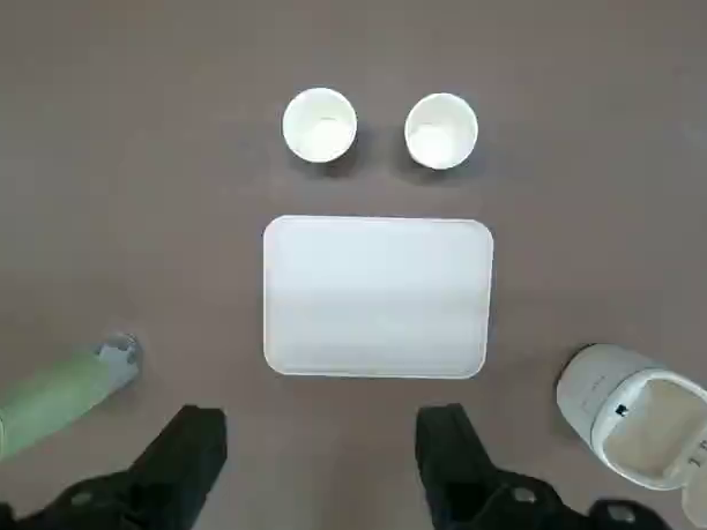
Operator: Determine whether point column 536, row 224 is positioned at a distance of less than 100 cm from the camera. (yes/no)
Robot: yes
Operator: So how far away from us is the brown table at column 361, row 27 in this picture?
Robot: 57.1 cm
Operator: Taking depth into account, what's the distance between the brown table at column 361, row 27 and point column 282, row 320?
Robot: 39.7 cm
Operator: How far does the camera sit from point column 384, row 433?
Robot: 63.5 cm
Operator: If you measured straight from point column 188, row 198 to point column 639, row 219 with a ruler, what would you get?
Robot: 60.3 cm
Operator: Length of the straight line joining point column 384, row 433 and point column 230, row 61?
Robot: 54.7 cm
